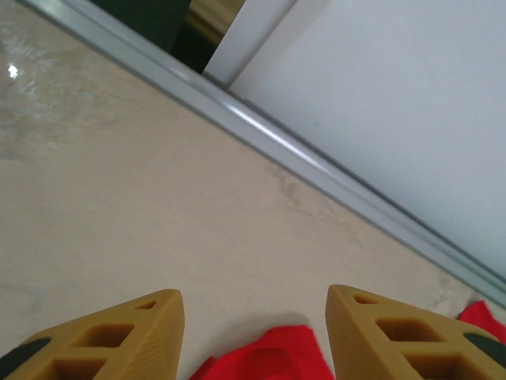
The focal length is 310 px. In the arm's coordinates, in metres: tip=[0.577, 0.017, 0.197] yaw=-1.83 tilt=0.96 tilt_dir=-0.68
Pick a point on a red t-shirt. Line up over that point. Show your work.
Red t-shirt: pixel (269, 360)
Spot straight below the gripper: (137, 306)
Offset right in the image ≈ 0.107 m
Offset up in the image ≈ -0.041 m
Image right, in the arm's axes = (cos(yaw), sin(yaw)) = (cos(-1.83), sin(-1.83)) = (-0.256, -0.967)
Image up, in the arm's axes = (-sin(yaw), cos(yaw)) = (0.967, -0.256)
Move = offset right × image right + offset up × image up = 0.107 × (-0.256, -0.967) + (-0.041) × (0.967, -0.256) = (-0.067, -0.093) m
New position = tip + move = (0.577, 0.017) + (-0.067, -0.093) = (0.510, -0.076) m
Length of the move = √((-0.067)² + (-0.093)²) = 0.115 m
Already lined up (within 0.02 m)? 0.115 ≥ 0.02, so no
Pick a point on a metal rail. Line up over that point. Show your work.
Metal rail: pixel (277, 142)
Spot straight below the gripper: (137, 306)
Offset right in the image ≈ 0.127 m
Offset up in the image ≈ 0.175 m
Image right, in the arm's axes = (cos(yaw), sin(yaw)) = (cos(-1.83), sin(-1.83)) = (-0.256, -0.967)
Image up, in the arm's axes = (-sin(yaw), cos(yaw)) = (0.967, -0.256)
Move = offset right × image right + offset up × image up = 0.127 × (-0.256, -0.967) + 0.175 × (0.967, -0.256) = (0.137, -0.168) m
New position = tip + move = (0.577, 0.017) + (0.137, -0.168) = (0.714, -0.151) m
Length of the move = √(0.137² + (-0.168)²) = 0.217 m
Already lined up (within 0.02 m)? 0.217 ≥ 0.02, so no
